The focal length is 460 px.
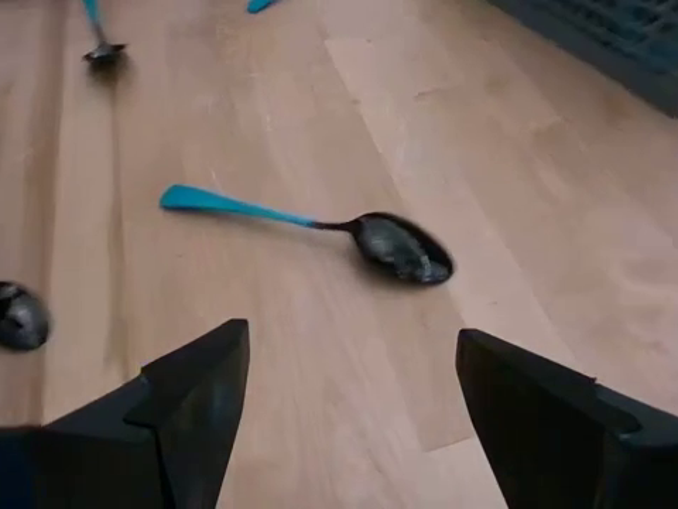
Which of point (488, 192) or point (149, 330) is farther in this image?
point (488, 192)

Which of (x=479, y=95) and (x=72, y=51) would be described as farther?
(x=72, y=51)

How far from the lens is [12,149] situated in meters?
0.346

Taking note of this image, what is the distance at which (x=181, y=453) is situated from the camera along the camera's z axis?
0.211ft

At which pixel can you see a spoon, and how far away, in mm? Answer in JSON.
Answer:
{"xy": [397, 248], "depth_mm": 270}

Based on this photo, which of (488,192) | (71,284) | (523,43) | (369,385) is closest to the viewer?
(369,385)

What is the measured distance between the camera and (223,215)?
304mm

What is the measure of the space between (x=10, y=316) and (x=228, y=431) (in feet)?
0.772

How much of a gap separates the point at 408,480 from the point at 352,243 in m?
0.137

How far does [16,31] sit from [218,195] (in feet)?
1.103

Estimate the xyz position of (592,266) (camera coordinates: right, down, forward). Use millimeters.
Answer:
(148, 7, 276)

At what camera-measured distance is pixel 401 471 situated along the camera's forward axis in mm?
217

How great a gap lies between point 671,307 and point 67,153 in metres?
0.416

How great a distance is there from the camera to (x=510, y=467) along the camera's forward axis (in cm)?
8.4

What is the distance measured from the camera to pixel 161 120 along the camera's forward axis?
0.358m

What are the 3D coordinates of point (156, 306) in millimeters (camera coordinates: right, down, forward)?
(-110, 31, 268)

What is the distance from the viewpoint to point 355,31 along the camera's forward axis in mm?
416

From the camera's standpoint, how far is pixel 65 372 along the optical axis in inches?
9.70
